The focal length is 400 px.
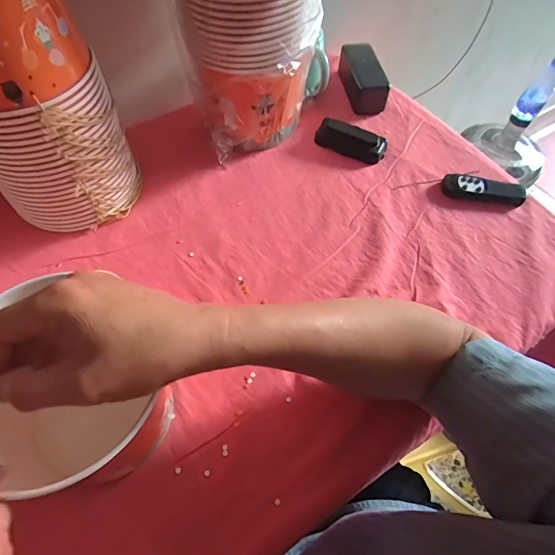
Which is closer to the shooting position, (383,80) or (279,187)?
(279,187)

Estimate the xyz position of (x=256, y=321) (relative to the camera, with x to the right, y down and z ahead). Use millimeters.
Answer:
(-15, 31, 277)

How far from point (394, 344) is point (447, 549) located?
0.516 feet

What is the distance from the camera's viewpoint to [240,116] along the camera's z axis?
542mm

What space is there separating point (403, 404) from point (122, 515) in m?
0.278

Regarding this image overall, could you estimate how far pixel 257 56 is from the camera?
469mm

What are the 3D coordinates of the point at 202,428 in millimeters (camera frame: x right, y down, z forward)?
(-75, 152, 399)

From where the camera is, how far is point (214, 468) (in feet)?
1.245

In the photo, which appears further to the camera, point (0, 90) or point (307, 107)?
point (307, 107)

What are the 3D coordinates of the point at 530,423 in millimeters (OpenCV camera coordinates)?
(173, 100, 272)

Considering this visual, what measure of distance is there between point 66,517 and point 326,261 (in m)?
0.372

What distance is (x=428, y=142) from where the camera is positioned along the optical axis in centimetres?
64.7

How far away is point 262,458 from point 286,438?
3.0 cm

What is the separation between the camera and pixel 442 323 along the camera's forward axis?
366 mm

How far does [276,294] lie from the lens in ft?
1.573

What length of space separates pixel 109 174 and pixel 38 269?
144 mm

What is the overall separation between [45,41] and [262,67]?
23.0 cm

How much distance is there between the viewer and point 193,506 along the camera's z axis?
0.366m

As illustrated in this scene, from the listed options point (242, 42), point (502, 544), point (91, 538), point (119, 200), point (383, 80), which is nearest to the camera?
point (502, 544)

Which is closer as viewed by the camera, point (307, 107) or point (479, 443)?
point (479, 443)

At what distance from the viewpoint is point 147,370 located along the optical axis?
0.767 ft

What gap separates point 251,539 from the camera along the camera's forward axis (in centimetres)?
35.9

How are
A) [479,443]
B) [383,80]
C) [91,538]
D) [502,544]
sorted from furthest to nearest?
1. [383,80]
2. [91,538]
3. [479,443]
4. [502,544]
